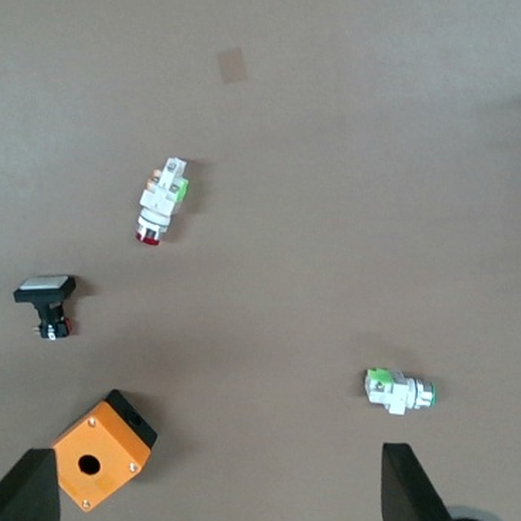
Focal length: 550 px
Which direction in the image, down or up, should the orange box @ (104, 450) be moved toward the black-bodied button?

Up.

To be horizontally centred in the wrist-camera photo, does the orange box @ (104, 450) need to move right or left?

Right.

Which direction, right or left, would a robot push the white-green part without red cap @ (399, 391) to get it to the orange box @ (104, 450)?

Left.

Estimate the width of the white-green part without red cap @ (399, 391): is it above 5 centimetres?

Nope.

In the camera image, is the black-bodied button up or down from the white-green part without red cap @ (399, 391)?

Up.

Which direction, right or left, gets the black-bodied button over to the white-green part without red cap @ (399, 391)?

Right.

